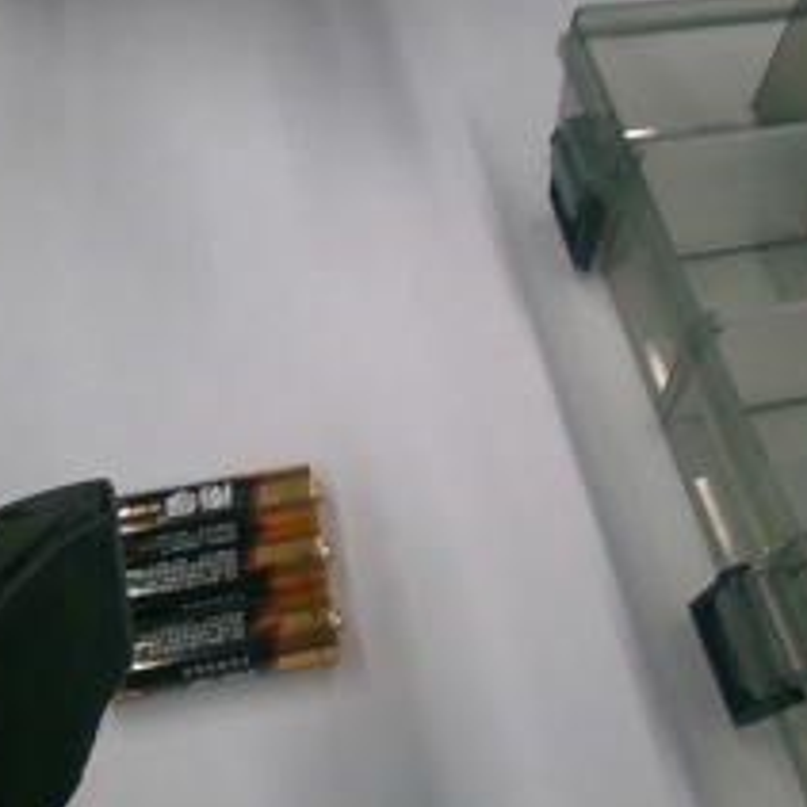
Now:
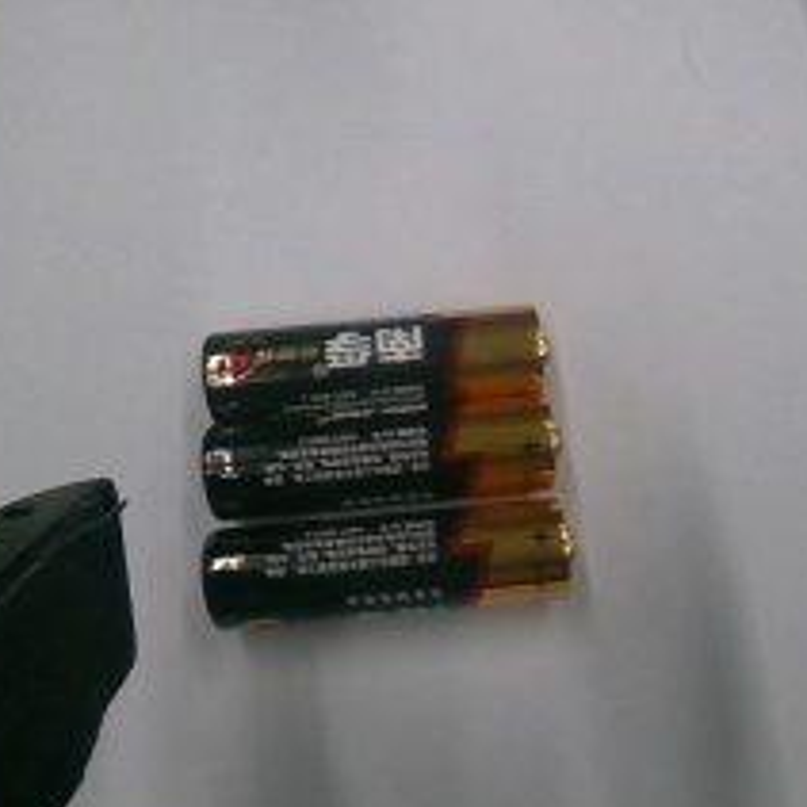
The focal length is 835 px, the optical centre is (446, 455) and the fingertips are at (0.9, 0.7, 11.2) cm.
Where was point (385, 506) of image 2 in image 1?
[211, 606]
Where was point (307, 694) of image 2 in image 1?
[159, 749]
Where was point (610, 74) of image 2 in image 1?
[366, 305]
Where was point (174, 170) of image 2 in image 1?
[60, 392]
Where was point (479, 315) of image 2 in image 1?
[270, 472]
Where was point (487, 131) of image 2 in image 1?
[281, 350]
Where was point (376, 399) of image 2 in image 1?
[202, 535]
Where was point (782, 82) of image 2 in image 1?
[482, 301]
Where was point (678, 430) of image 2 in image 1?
[419, 538]
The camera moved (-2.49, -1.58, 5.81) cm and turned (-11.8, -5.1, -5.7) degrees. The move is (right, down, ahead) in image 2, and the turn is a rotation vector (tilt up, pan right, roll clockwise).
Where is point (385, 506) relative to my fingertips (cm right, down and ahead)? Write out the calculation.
In image 1: (211, 606)
Lens distortion: small
Corrected for the turn = (211, 606) rotated by (11.8, 5.1, 5.7) degrees = (287, 412)
Disparity in x = 287 − 385 = -98 px
Pixels from centre = 287 − 446 = -159 px
Depth = (focal length × move right − pixels from centre × move ahead) / disparity = (835 × (-2.49) − (-159) × 5.81) / (-98) = (-2079.15 − (-923.79)) / (-98) = -1155.36 / (-98) = 11.8 cm
Right of the camera = (x − centre x) × depth / focal length = (385 − 446) × 11.8 / 835 = -0.9 cm
Down from the camera = (y − centre y) × depth / focal length = (506 − 455) × 11.8 / 835 = 0.7 cm
Offset = (right, down, depth) − fingertips = (-0.9, 0.7, 11.8) − (0.9, 0.7, 11.2) = (-1.8, 0.0, 0.6) cm
Is that point where the fingertips would close? maybe
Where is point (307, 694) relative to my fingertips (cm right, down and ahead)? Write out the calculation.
In image 1: (159, 749)
Lens distortion: small
Corrected for the turn = (159, 749) rotated by (11.8, 5.1, 5.7) degrees = (233, 538)
Disparity in y = 538 − 694 = -156 px
Pixels from centre = 538 − 455 = 83 px
Depth = (focal length × move down − pixels from centre × move ahead) / disparity = (835 × (-1.58) − 83 × 5.81) / (-156) = (-1319.3 − 482.23) / (-156) = -1801.53 / (-156) = 11.5 cm
Right of the camera = (x − centre x) × depth / focal length = (307 − 446) × 11.5 / 835 = -1.9 cm
Down from the camera = (y − centre y) × depth / focal length = (694 − 455) × 11.5 / 835 = 3.3 cm
Offset = (right, down, depth) − fingertips = (-1.9, 3.3, 11.5) − (0.9, 0.7, 11.2) = (-2.8, 2.6, 0.3) cm
Is that point where the fingertips would close? no
